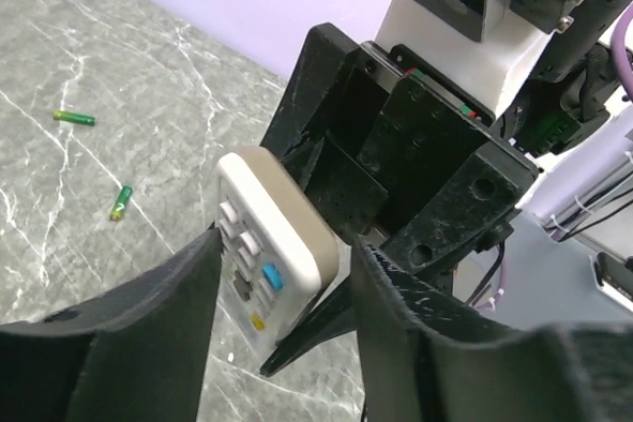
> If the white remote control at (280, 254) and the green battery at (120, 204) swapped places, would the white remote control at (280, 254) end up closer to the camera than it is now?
no
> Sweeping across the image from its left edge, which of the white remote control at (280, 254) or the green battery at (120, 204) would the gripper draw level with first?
the green battery
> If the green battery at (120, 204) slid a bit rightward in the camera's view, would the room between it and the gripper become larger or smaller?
smaller
